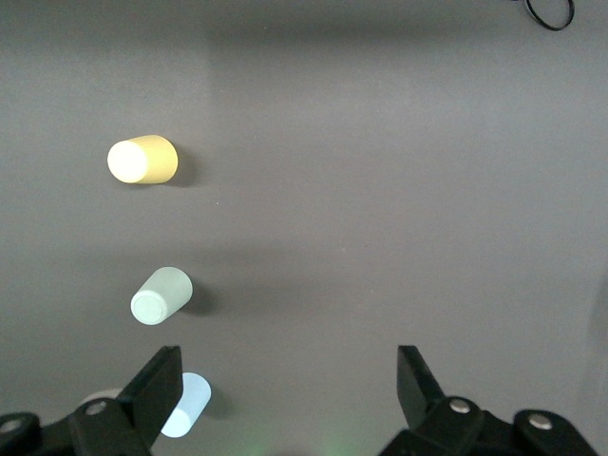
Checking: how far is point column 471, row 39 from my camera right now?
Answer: Point column 471, row 39 sits about 522 millimeters away.
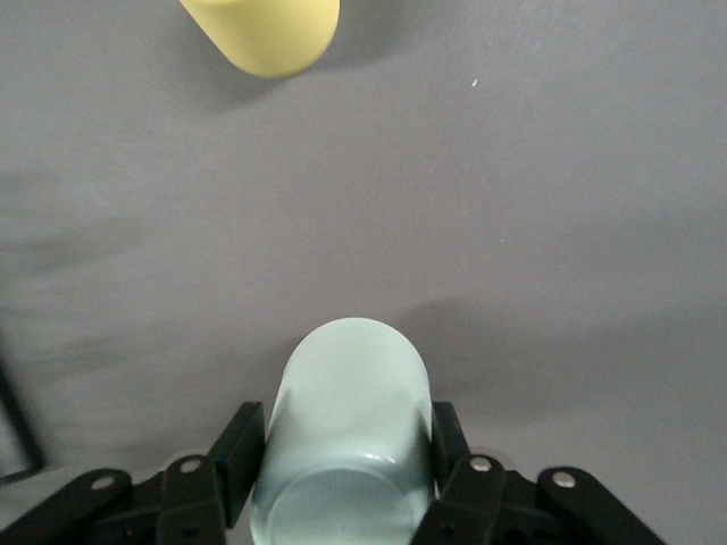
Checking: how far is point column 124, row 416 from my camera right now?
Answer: Point column 124, row 416 sits about 291 millimeters away.
